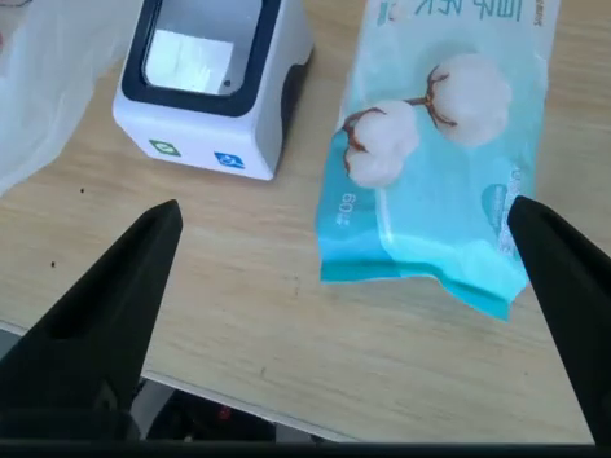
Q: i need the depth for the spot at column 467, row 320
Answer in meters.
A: about 0.228 m
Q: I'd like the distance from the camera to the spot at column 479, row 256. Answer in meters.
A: about 0.197 m
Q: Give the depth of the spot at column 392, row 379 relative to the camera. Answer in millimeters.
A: about 226 mm
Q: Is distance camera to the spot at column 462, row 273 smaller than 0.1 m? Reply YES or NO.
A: NO
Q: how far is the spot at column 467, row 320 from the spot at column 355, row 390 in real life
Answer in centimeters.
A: about 7.2 cm
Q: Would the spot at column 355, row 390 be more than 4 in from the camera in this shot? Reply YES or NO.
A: YES
